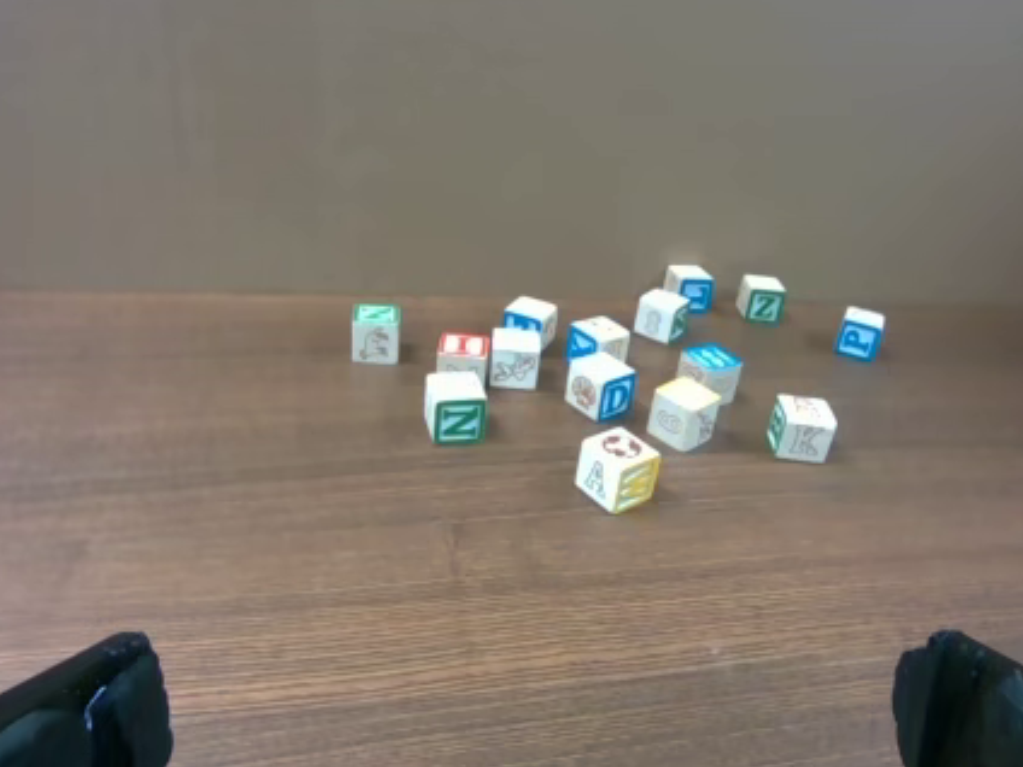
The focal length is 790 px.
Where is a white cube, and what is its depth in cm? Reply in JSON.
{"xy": [802, 423], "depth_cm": 45.7}
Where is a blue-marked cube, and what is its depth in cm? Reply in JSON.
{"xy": [862, 331], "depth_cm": 60.4}
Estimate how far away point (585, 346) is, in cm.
53.0
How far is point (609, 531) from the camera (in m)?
0.395
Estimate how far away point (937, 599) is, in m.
0.378
